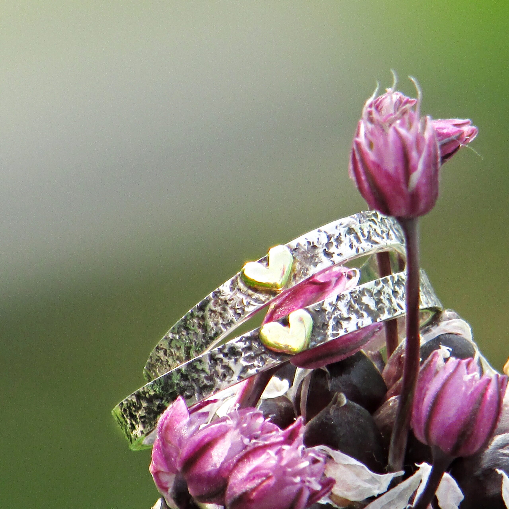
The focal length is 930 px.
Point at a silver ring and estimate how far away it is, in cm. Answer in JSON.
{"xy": [262, 357], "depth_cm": 5.5}
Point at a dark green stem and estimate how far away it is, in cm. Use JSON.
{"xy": [410, 347], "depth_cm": 4.9}
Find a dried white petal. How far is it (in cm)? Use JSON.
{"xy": [354, 477], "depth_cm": 5.0}
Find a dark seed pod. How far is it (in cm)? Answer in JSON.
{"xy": [346, 383], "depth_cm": 5.6}
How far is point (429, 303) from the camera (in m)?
0.059
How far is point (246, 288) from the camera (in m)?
0.060
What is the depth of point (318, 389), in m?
0.056
